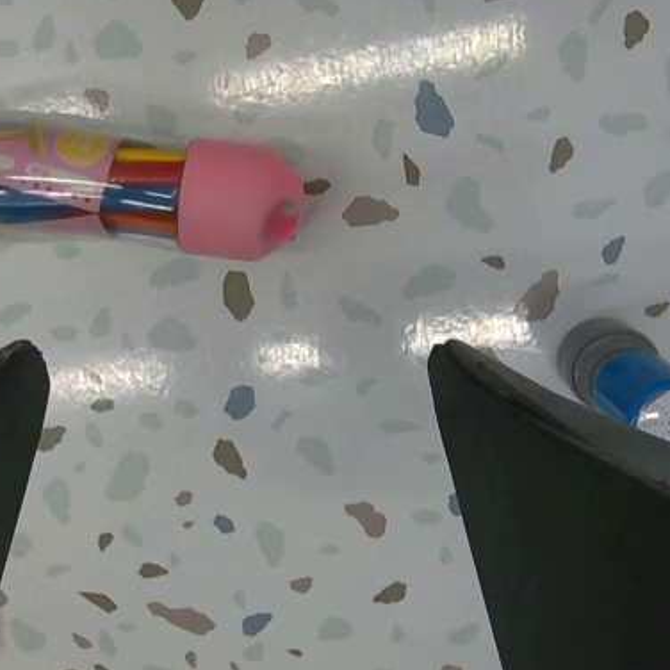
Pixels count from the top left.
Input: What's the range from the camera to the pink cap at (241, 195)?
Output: 23.5 cm
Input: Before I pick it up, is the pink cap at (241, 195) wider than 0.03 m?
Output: yes
